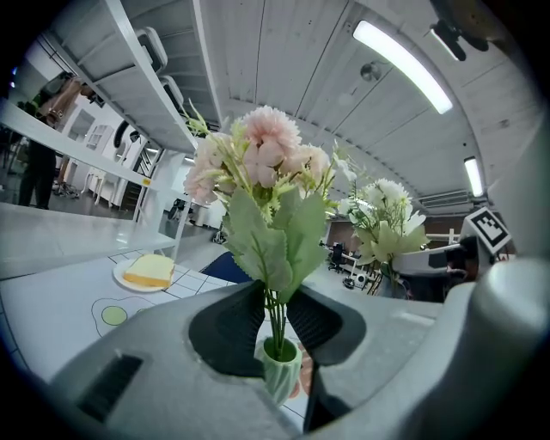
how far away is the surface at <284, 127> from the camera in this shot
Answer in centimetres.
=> Approx. 10.2 centimeters.
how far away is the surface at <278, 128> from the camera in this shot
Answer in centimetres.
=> Approx. 10.2 centimeters.
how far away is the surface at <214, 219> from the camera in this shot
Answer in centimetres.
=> Approx. 449.8 centimeters.
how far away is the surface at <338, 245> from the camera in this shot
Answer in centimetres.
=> Approx. 496.4 centimeters.
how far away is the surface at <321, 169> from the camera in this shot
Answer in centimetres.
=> Approx. 11.0 centimeters.
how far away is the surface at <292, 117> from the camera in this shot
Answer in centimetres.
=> Approx. 192.1 centimeters.
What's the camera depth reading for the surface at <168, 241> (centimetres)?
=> Approx. 95.9 centimeters.
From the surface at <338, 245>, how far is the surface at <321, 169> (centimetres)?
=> Approx. 562.9 centimeters.
